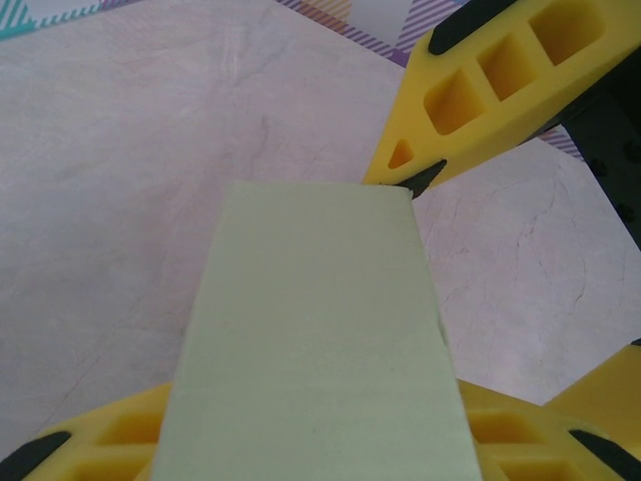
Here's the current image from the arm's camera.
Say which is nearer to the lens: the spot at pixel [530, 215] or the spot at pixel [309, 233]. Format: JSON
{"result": "spot at pixel [309, 233]"}

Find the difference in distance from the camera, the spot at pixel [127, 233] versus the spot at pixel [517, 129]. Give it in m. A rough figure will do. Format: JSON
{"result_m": 0.20}

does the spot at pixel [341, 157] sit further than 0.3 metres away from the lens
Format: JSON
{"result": true}

